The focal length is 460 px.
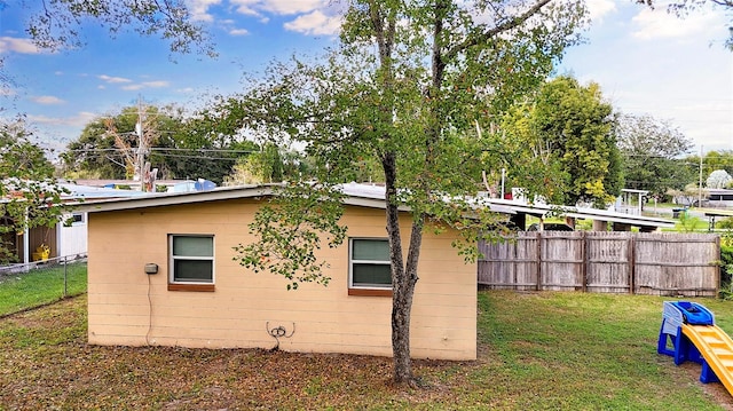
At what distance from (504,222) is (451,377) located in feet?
7.60

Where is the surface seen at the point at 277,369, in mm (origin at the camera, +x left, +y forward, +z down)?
(1323, 6910, 2441)

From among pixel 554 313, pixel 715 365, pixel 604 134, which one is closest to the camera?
pixel 715 365

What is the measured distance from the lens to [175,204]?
7.74m

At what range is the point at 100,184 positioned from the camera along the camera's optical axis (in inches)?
1010

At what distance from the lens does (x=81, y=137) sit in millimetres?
36156

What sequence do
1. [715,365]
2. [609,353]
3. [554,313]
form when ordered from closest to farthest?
[715,365]
[609,353]
[554,313]

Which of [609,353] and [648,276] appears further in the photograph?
[648,276]

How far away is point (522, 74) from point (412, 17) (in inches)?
56.3

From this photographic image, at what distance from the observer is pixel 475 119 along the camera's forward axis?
535 centimetres

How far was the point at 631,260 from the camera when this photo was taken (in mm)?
12242

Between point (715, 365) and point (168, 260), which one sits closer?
point (715, 365)

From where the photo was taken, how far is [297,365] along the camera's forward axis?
23.2 feet

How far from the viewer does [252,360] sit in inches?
287

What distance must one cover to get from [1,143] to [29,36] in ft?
6.04

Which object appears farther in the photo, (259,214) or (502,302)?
(502,302)

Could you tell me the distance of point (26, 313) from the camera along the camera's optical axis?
10.0 meters

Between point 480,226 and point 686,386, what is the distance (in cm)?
398

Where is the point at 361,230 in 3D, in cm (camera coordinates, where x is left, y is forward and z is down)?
(8, 754, 41)

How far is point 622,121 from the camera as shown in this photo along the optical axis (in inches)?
1725

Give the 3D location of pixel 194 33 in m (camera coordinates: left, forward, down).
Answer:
(2.25, 6.05, -2.24)

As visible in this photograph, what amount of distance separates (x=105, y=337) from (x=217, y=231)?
2.72 m

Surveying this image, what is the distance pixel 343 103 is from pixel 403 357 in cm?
340
